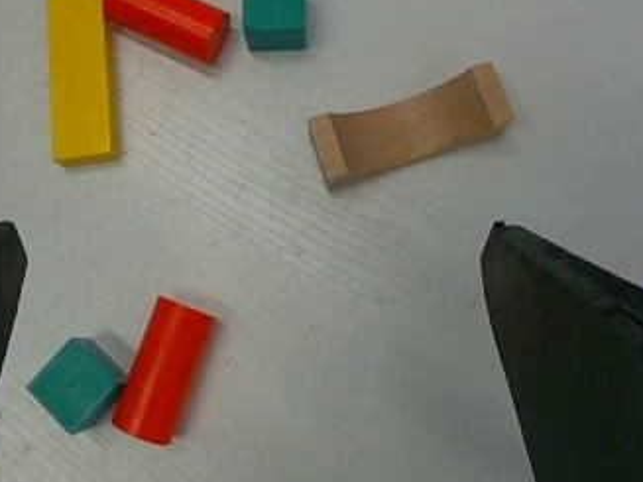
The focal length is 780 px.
Input: How much is the width of the teal cube seen at (x=81, y=380) in cm? A rough figure will do.
Output: 3 centimeters
Input: How wide does the red cylinder seen at (x=156, y=392) measure in cm? A rough figure will do.
Output: 2 centimeters
Input: Give me the longest visible dimension of the red cylinder seen at (x=156, y=392). Use cm. A rough figure will do.
Output: 5 centimeters
Input: Which is closer to where the photo was taken from, the red cylinder seen at (x=156, y=392) or the yellow block seen at (x=81, y=46)?
Output: The red cylinder
